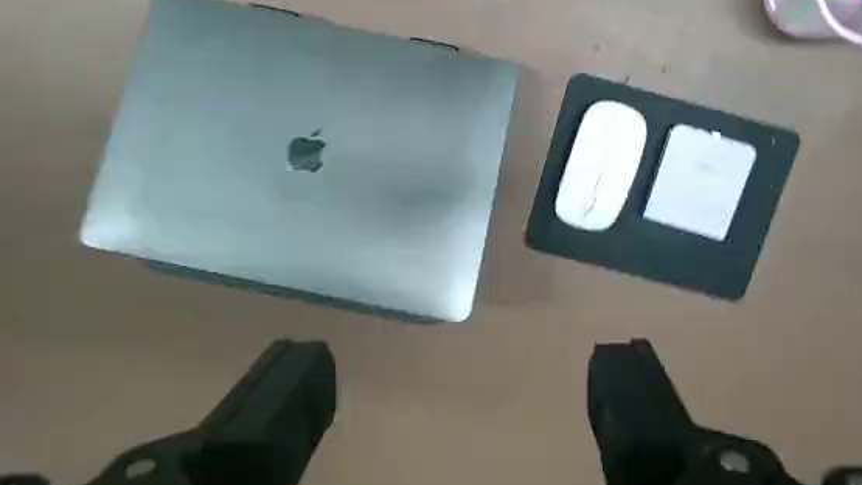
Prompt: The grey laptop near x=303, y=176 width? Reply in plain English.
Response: 8.3 inches

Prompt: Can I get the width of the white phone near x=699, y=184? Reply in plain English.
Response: Around 3.0 inches across.

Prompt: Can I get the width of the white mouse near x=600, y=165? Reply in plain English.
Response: Looks like 2.3 inches.

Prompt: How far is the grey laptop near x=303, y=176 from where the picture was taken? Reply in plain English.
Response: 18.4 inches.

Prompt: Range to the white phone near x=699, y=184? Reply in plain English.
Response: That's 20.6 inches.

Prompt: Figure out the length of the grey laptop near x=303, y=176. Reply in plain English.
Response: Somewhere around 12.0 inches.

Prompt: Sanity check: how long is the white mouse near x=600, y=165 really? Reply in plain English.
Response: Somewhere around 4.4 inches.

